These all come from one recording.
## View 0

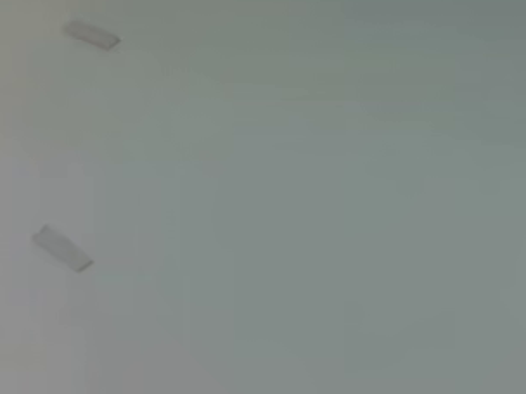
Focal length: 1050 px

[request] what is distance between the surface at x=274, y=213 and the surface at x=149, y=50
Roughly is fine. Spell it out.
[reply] thirteen centimetres
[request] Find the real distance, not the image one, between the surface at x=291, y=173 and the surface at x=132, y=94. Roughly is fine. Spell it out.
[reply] ten centimetres
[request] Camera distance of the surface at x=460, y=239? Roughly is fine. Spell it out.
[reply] forty-eight centimetres
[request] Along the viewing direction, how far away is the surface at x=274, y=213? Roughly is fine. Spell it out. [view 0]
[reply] forty-nine centimetres
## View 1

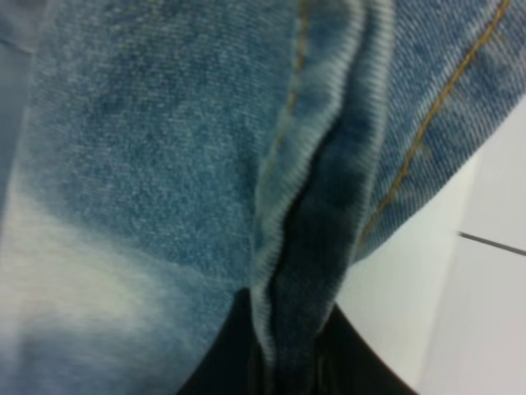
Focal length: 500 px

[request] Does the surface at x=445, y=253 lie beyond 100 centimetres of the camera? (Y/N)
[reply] N
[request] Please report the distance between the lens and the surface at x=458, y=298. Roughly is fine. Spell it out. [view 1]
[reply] forty-seven centimetres
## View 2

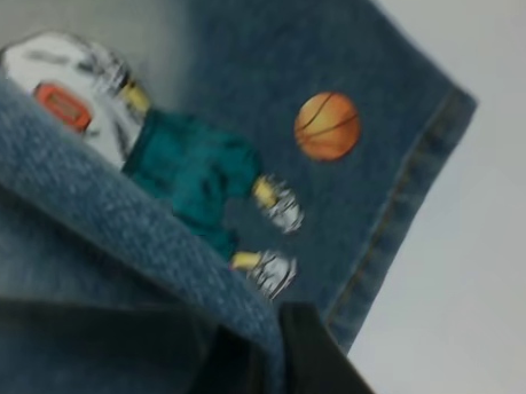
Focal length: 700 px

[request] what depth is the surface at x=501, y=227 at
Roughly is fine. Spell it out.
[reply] thirty-five centimetres
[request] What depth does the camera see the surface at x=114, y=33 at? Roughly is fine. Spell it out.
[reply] twenty-six centimetres
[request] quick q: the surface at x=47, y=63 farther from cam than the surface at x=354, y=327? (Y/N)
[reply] N
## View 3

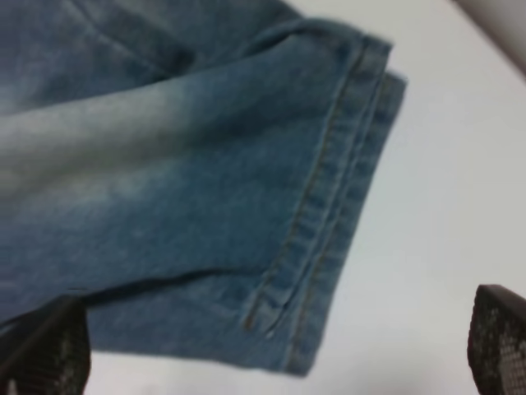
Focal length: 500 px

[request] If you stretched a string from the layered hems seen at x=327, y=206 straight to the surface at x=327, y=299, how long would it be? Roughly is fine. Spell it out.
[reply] five centimetres
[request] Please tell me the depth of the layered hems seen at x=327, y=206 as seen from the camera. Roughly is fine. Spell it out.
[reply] twenty-nine centimetres
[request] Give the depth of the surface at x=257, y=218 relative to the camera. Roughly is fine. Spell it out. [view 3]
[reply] twenty-seven centimetres
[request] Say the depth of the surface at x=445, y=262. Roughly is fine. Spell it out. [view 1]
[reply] forty-six centimetres
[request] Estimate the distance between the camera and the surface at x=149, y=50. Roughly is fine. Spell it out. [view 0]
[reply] fifty-seven centimetres
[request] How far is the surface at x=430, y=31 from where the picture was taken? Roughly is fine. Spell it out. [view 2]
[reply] thirty-two centimetres
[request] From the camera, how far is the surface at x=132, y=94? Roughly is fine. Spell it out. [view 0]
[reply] fifty-five centimetres
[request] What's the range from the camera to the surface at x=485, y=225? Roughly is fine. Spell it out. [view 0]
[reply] forty-nine centimetres
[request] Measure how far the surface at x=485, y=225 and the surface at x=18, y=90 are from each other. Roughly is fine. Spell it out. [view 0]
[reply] twenty-five centimetres
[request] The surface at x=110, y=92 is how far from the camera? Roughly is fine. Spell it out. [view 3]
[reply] twenty-four centimetres
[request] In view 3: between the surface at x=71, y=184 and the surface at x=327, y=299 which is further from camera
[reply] the surface at x=327, y=299
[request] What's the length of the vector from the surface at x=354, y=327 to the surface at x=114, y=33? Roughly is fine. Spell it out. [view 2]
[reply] sixteen centimetres
